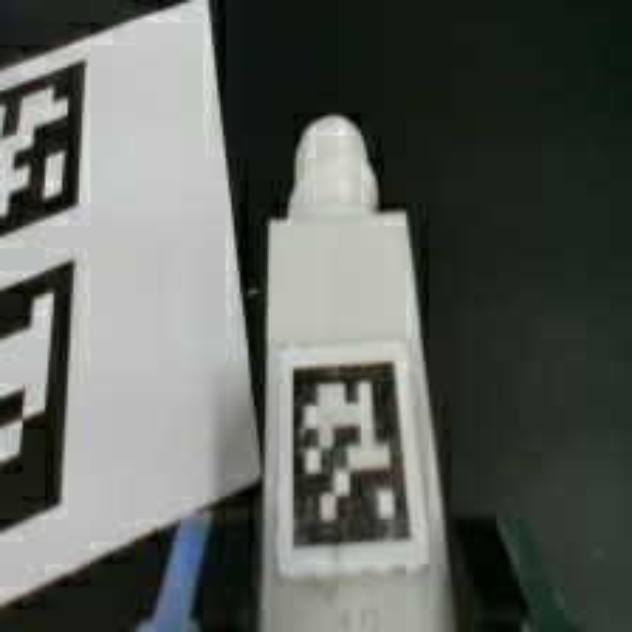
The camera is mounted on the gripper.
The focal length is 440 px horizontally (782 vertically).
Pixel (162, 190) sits 14.9 centimeters from the camera.
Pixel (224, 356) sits 12.4 centimeters from the camera.
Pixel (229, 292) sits 13.2 centimeters from the camera.
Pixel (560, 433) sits 10.9 centimeters from the camera.
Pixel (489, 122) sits 15.0 centimeters from the camera.
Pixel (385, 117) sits 15.4 centimeters from the camera.
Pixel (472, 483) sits 10.6 centimeters from the camera.
